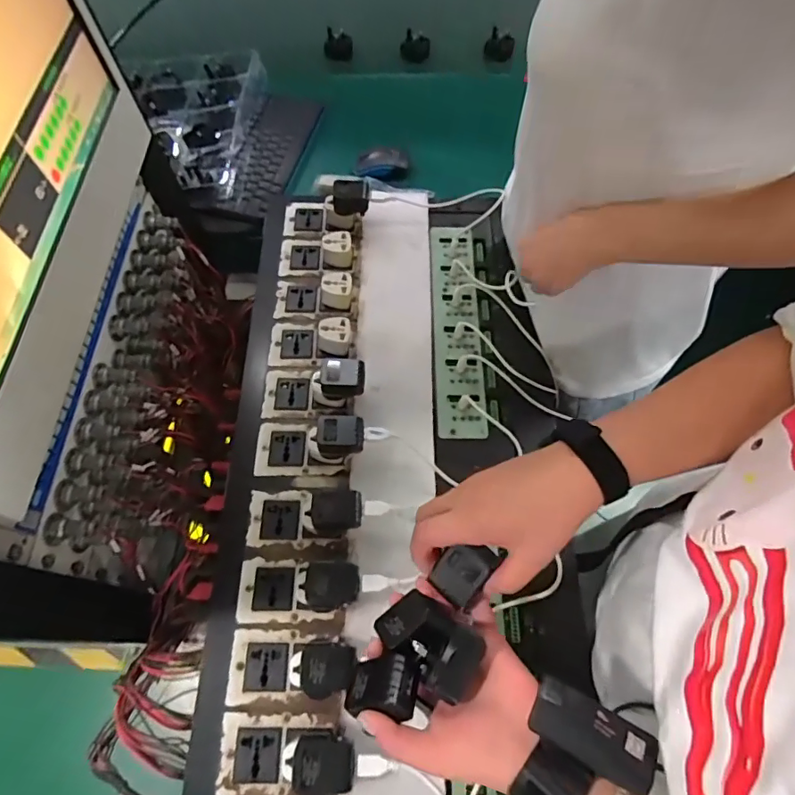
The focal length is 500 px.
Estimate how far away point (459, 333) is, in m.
0.63
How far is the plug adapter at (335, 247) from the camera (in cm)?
67.0
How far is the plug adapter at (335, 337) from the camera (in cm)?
61.2
